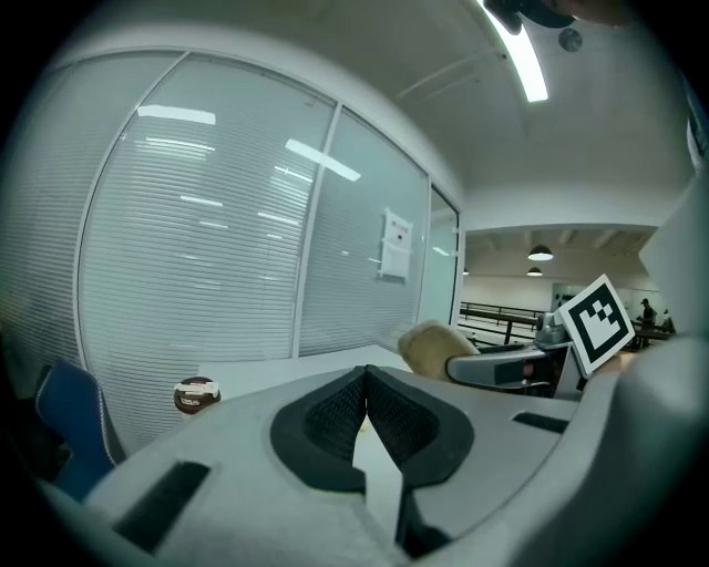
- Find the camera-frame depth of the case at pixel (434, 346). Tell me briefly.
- Close to 7.2 inches.
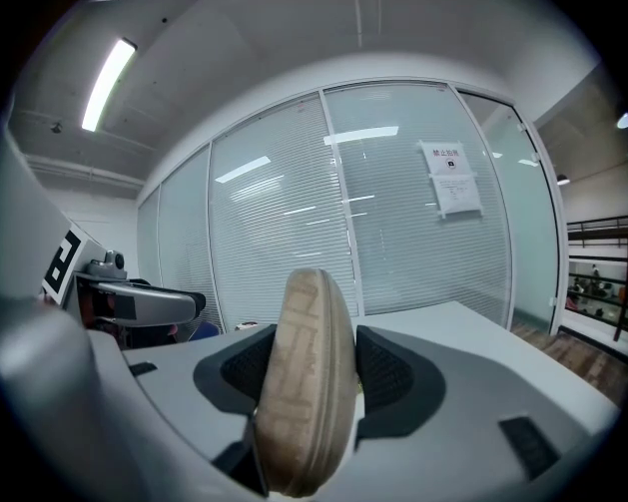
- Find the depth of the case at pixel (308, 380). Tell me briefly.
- Close to 2.4 inches.
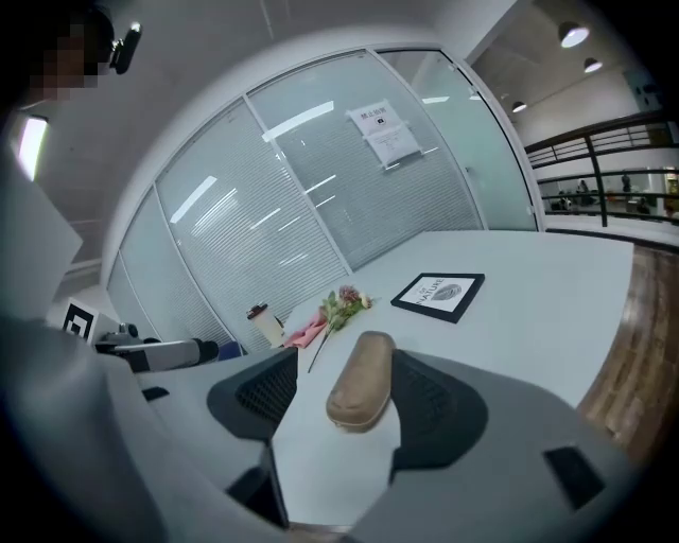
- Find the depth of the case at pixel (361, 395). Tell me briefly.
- Close to 6.8 inches.
